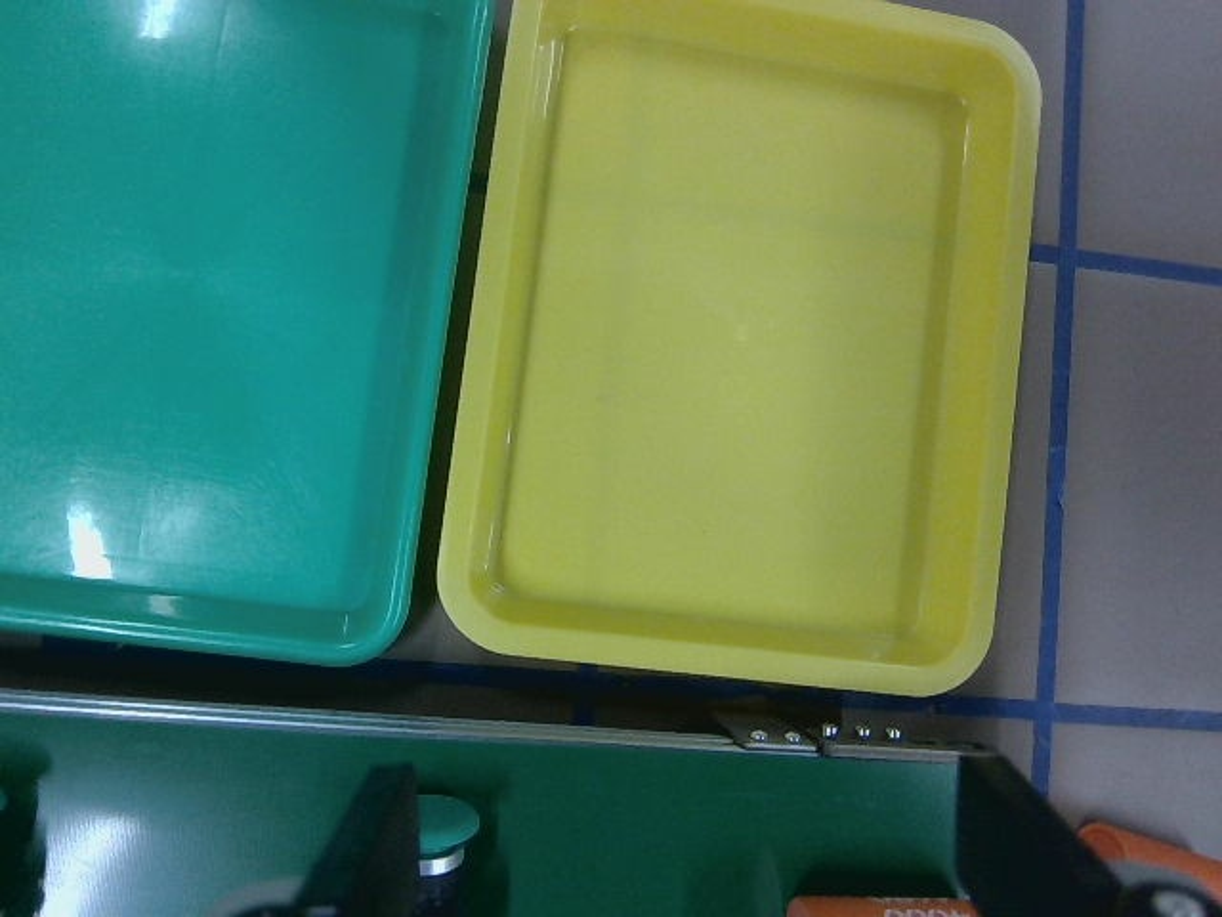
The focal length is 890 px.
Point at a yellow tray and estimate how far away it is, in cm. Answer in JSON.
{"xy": [736, 415], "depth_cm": 44.2}
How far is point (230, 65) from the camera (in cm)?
42.1
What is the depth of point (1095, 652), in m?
0.459
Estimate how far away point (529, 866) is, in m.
0.356
